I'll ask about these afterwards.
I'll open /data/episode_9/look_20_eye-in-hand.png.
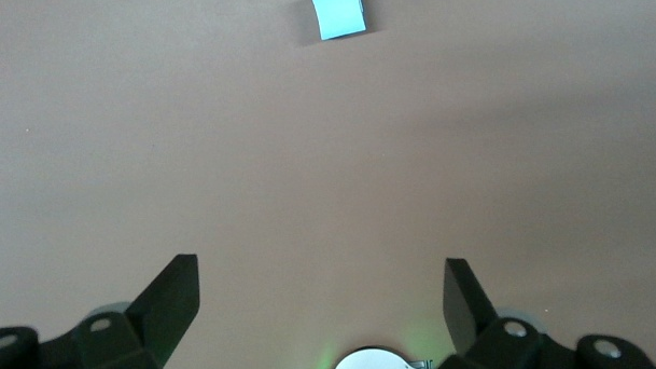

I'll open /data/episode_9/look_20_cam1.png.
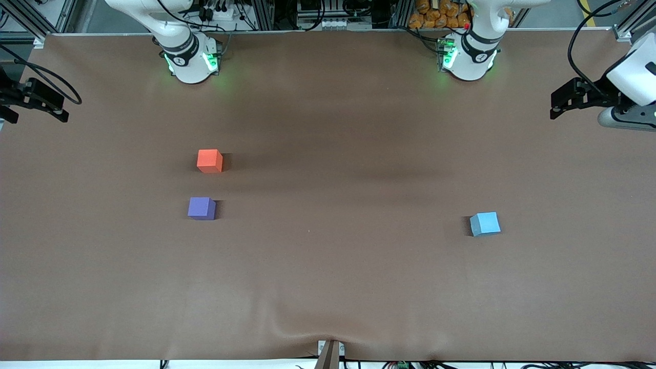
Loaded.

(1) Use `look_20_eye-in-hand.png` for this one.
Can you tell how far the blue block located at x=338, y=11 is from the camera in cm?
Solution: Roughly 53.3 centimeters
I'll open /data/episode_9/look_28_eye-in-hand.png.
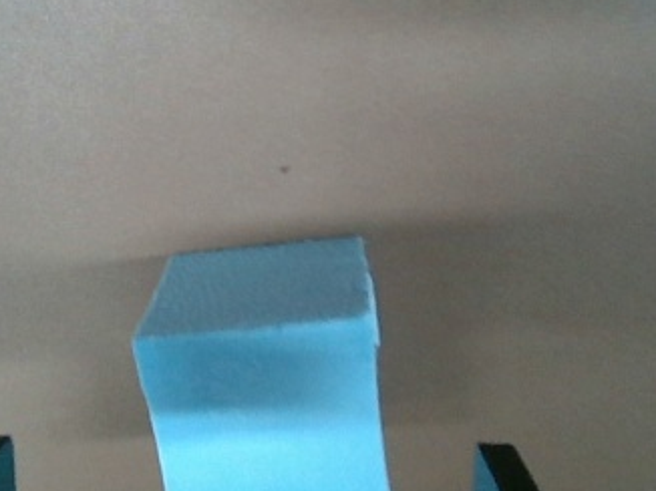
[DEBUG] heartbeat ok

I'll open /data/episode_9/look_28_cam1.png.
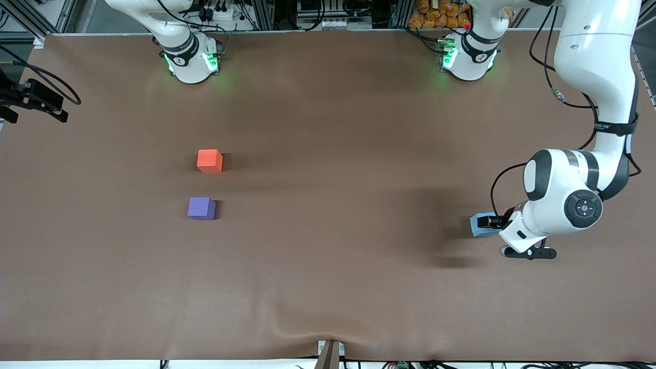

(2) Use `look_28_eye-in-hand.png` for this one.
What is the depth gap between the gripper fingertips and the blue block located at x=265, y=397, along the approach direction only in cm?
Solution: Roughly 2.3 centimeters
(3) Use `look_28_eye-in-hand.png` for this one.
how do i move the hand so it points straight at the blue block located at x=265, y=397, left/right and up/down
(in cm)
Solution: 0.3 centimeters right, 1.2 centimeters up
